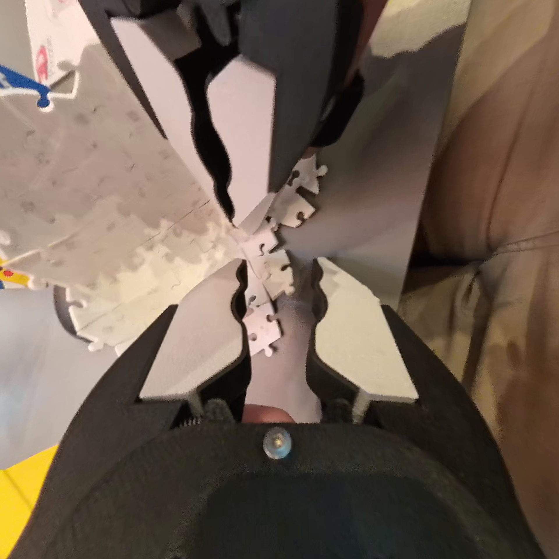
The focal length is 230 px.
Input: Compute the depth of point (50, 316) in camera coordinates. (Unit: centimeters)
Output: Its depth is about 27.0 centimeters.
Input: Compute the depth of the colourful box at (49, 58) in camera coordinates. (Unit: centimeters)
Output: Its depth is about 23.5 centimeters.
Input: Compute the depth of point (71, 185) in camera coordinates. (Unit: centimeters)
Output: Its depth is about 11.7 centimeters.
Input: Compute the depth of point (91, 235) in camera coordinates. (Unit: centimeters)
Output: Its depth is about 13.1 centimeters.
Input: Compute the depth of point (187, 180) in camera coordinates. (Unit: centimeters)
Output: Its depth is about 15.0 centimeters.
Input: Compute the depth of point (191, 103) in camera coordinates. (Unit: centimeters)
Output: Its depth is about 8.2 centimeters.
